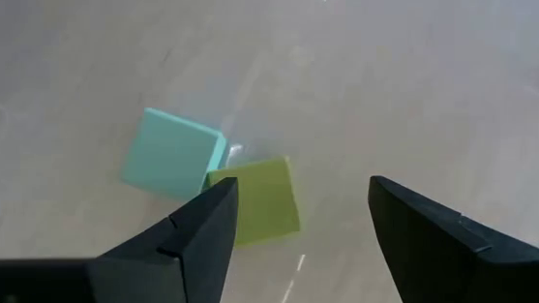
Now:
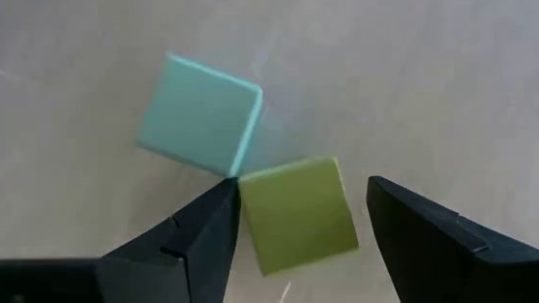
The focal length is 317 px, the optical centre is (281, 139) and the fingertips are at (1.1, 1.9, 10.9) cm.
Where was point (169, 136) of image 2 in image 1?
[145, 174]
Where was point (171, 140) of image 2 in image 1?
[147, 177]
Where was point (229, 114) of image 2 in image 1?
[195, 154]
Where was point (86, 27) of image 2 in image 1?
[76, 81]
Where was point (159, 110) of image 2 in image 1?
[137, 153]
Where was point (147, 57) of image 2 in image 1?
[128, 107]
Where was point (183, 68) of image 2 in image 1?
[157, 119]
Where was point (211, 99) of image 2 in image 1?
[180, 143]
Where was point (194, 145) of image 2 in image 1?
[166, 180]
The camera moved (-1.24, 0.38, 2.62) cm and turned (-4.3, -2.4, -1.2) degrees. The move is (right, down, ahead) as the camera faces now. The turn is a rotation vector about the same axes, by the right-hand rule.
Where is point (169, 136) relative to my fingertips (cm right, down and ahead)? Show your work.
Match in image 1: (145, 174)
Lens distortion: small
Corrected for the turn = (145, 174) rotated by (4.3, 2.4, 1.2) degrees = (161, 147)
Parallax in y = 147 - 136 = 11 px
Pixels from centre = 147 - 139 = 8 px
Depth = (focal length · move down - pixels from centre · move ahead) / parallax = (317 · 0.38 - 8 · 2.62) / 11 = (120.46 - 20.96) / 11 = 99.5 / 11 = 9.0 cm
Right of the camera = (x - centre x) · depth / focal length = (169 - 281) · 9.0 / 317 = -3.2 cm
Down from the camera = (y - centre y) · depth / focal length = (136 - 139) · 9.0 / 317 = -0.1 cm
From the fingertips = (right, down, depth) - fingertips = (-3.2, -0.1, 9.0) - (1.1, 1.9, 10.9) = (-4.3, -2.0, -1.9) cm
Would the fingertips close on that exact spot? no
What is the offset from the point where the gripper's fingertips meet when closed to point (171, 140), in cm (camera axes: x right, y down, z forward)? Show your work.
Match in image 1: (147, 177)
Lens distortion: small
Corrected for the turn = (147, 177) rotated by (4.3, 2.4, 1.2) degrees = (163, 150)
Parallax in y = 150 - 140 = 10 px
Pixels from centre = 150 - 139 = 11 px
Depth = (focal length · move down - pixels from centre · move ahead) / parallax = (317 · 0.38 - 11 · 2.62) / 10 = (120.46 - 28.82) / 10 = 91.64 / 10 = 9.2 cm
Right of the camera = (x - centre x) · depth / focal length = (171 - 281) · 9.2 / 317 = -3.2 cm
Down from the camera = (y - centre y) · depth / focal length = (140 - 139) · 9.2 / 317 = 0.0 cm
From the fingertips = (right, down, depth) - fingertips = (-3.2, 0.0, 9.2) - (1.1, 1.9, 10.9) = (-4.3, -1.9, -1.7) cm
Would the fingertips close on that exact spot? no
